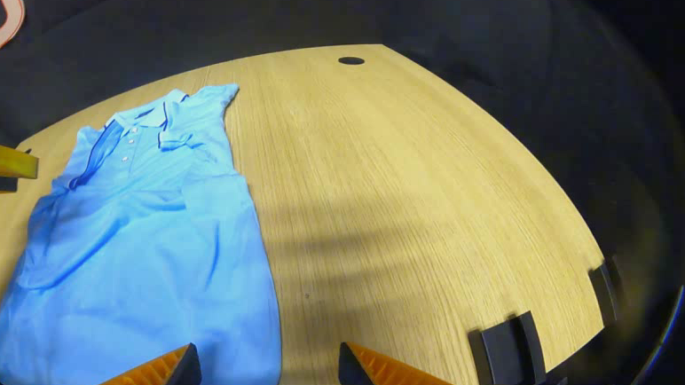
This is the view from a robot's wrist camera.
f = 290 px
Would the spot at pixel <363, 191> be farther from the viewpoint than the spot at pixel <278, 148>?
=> No.
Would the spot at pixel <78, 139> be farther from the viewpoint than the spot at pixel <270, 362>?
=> Yes.
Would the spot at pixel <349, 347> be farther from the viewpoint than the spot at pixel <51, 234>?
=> No.
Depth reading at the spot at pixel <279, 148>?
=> 12 inches.
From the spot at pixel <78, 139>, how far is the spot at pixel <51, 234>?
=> 10 inches.
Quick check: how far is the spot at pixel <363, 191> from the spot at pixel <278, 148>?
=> 4 inches.
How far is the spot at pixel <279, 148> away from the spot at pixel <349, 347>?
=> 10 inches.
